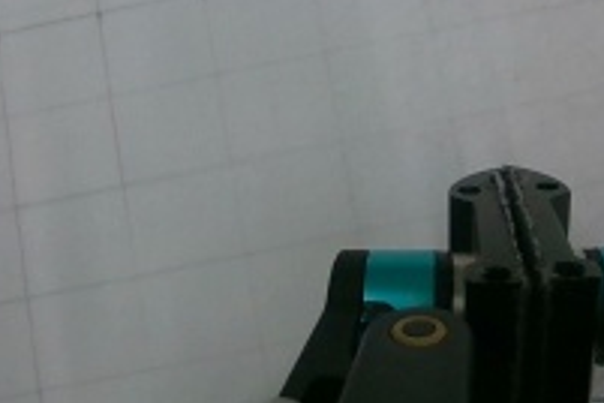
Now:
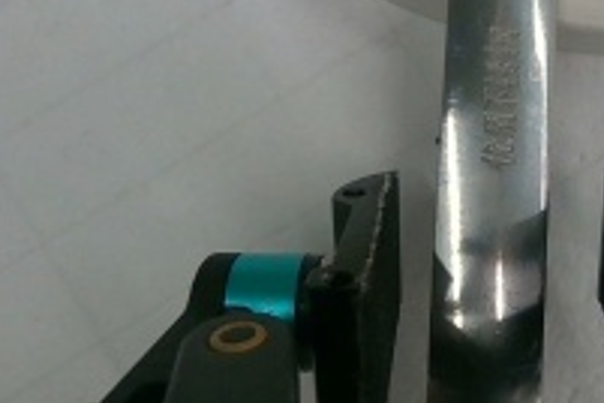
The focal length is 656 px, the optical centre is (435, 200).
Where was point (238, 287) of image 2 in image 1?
on the gripper
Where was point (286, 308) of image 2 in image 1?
on the gripper
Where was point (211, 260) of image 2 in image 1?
on the gripper
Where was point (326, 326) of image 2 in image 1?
on the gripper
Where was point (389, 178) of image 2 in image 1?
on the gripper
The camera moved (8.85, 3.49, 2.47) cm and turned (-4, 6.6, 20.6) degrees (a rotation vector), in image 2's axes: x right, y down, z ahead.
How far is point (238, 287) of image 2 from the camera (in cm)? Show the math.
Same point in image 1: it moves with the camera, so can't triangulate
Depth by eye: about 7.3 cm
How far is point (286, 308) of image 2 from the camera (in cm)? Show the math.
Same point in image 1: it moves with the camera, so can't triangulate
Depth by eye: about 7.2 cm
